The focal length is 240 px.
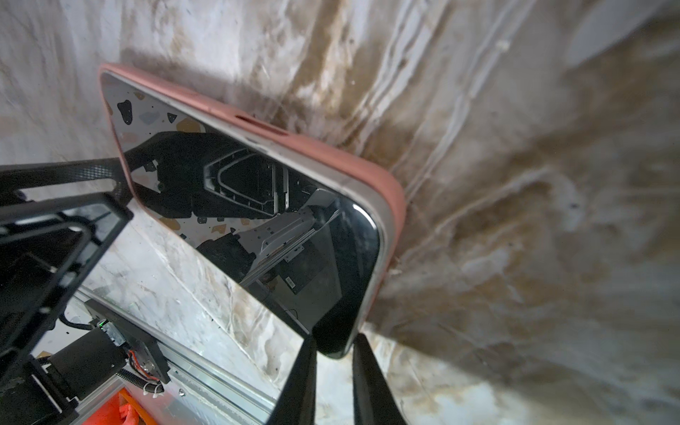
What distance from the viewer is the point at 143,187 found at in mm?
125

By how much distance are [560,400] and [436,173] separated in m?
0.077

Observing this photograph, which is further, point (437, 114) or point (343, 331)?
point (343, 331)

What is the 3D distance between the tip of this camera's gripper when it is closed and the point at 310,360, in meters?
0.019

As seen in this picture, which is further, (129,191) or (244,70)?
(129,191)

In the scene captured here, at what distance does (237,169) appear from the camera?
8.3 cm

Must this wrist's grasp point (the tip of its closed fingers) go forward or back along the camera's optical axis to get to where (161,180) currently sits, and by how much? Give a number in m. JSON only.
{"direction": "forward", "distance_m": 0.019}

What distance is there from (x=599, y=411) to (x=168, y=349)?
1.131ft

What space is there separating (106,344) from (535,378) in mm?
440

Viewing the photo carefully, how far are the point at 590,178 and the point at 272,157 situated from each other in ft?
0.255

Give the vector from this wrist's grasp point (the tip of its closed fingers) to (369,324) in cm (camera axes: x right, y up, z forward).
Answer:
(1.5, 0.5, 0.7)

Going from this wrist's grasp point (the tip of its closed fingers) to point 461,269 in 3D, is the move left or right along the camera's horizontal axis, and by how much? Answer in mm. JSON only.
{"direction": "right", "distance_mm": 40}

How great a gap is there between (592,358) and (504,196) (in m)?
0.050

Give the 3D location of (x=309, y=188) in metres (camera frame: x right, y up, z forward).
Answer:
(-0.008, 0.006, 0.068)

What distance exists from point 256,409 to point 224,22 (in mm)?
253

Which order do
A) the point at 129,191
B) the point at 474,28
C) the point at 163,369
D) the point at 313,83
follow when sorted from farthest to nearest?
the point at 163,369 > the point at 129,191 > the point at 313,83 > the point at 474,28

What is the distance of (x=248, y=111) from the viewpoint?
0.090m

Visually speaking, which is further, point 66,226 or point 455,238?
point 66,226

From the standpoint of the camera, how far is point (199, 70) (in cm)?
9.4

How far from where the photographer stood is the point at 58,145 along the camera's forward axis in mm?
198

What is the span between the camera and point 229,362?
0.640 feet

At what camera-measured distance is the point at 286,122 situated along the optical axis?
0.275 feet

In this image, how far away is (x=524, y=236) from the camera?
0.204 ft

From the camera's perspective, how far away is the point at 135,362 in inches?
12.29

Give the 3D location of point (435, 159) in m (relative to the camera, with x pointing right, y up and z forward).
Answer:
(0.027, 0.013, 0.066)

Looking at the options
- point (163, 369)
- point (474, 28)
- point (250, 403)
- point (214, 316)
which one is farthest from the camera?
point (163, 369)

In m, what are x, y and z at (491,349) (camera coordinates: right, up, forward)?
(0.051, -0.043, 0.079)
